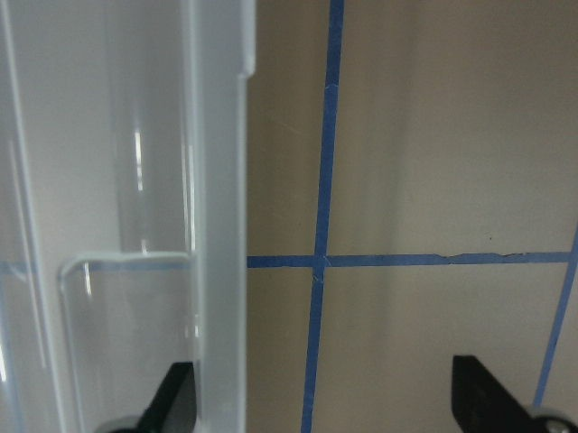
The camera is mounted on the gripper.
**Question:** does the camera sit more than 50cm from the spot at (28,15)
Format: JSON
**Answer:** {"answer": false}

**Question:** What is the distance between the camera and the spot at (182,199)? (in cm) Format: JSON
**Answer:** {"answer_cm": 30.8}

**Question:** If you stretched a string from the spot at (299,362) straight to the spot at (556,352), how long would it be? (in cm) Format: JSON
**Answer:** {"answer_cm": 25.7}

